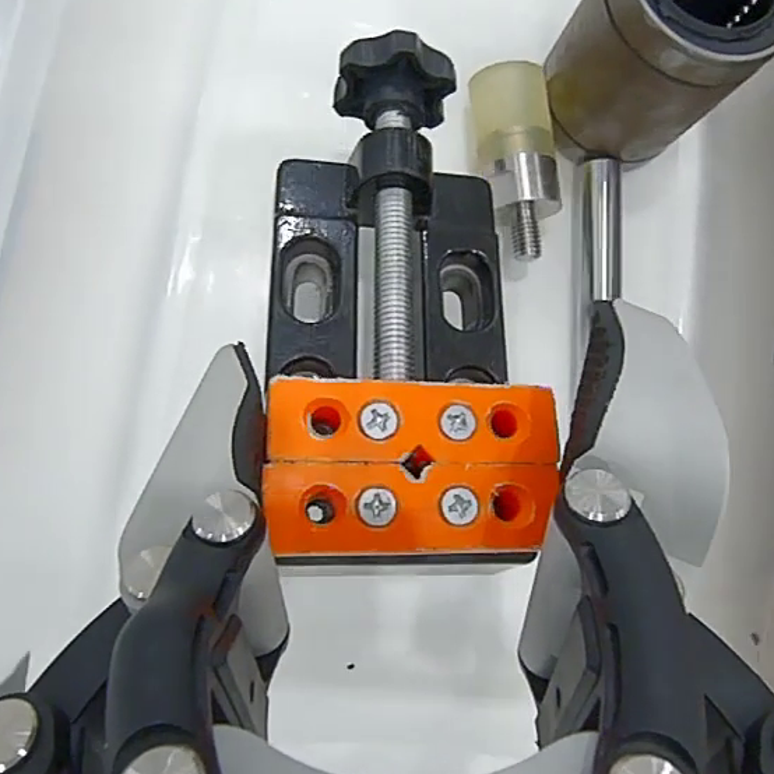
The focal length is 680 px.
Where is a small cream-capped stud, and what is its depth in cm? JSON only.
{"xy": [514, 132], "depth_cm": 20.5}
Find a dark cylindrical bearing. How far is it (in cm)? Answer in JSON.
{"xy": [676, 30], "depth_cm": 16.1}
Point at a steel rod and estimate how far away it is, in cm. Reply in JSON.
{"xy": [604, 238], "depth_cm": 22.1}
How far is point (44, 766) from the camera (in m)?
0.066
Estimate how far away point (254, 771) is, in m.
0.061
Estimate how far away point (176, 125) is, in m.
0.212
